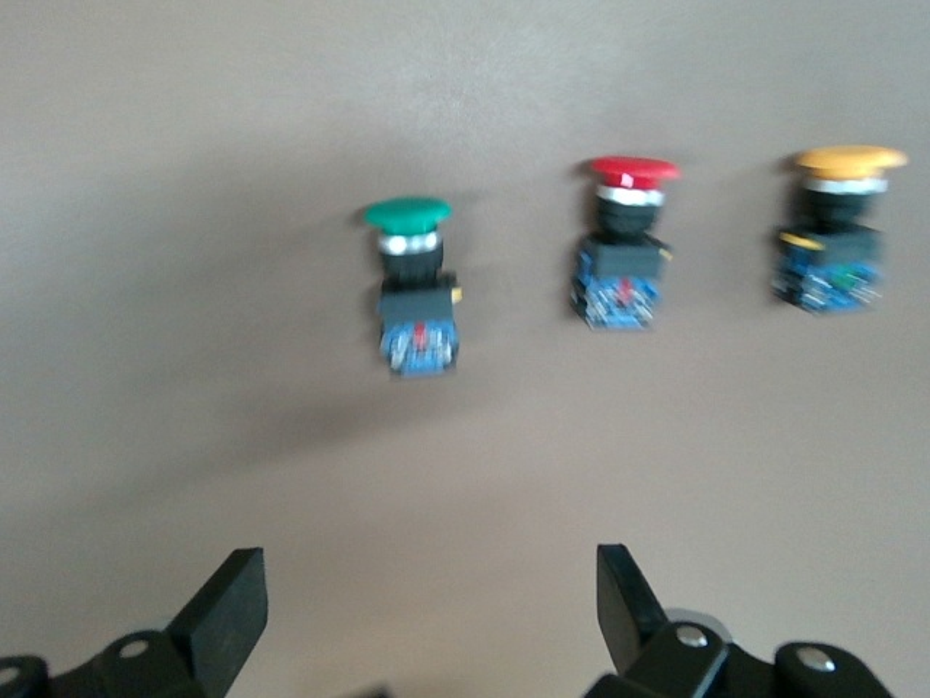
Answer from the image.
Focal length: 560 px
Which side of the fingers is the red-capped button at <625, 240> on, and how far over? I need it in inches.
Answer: right: 3.3
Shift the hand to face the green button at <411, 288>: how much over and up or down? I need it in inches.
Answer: left: 0.5; up: 3.0
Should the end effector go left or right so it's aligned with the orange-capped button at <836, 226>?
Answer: right
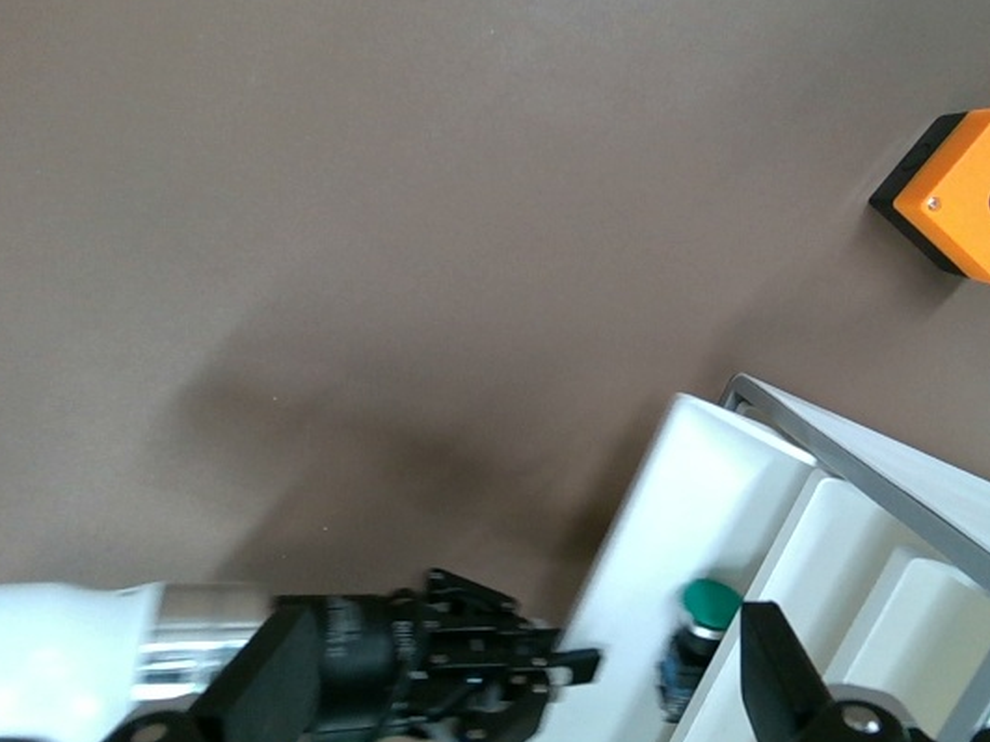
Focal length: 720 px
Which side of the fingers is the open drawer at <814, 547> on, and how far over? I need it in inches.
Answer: right: 4.8
